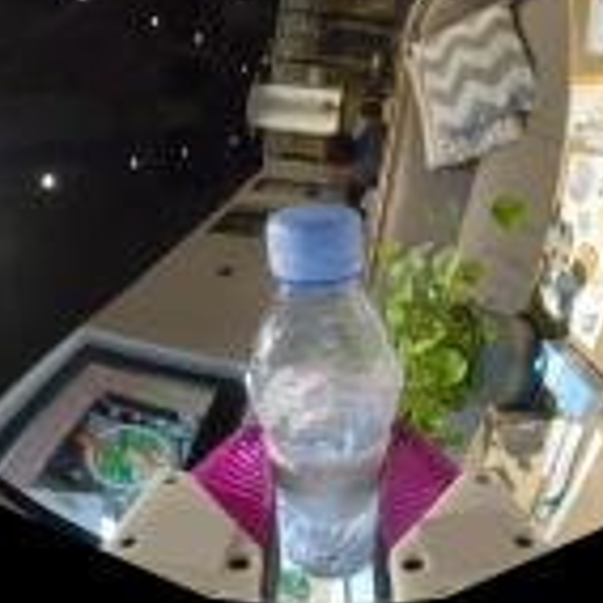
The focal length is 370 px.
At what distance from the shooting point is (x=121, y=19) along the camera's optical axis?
2.092 meters

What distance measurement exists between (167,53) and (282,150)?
3560 mm

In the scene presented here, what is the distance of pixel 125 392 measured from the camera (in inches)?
66.49

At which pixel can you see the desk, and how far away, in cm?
[303, 180], 606.3 cm

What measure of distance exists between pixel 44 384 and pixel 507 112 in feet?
7.698

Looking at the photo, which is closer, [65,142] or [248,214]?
[65,142]

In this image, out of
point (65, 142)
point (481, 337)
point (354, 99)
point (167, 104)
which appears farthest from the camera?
point (354, 99)

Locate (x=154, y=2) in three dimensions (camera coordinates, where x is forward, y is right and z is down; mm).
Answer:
(2371, -1457, -2729)

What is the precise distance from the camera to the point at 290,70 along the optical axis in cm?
528.6

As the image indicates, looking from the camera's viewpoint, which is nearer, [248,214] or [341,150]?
[341,150]

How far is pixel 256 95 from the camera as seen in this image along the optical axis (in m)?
4.658

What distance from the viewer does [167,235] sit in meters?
3.461

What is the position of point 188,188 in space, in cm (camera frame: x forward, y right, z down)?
(390.1, -128.1, -123.8)

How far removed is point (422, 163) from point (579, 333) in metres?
1.088

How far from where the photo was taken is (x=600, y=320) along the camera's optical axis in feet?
0.979

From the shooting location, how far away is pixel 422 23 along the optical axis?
1.003 meters

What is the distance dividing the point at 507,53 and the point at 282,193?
193.98 inches

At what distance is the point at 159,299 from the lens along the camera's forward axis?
7.912 ft
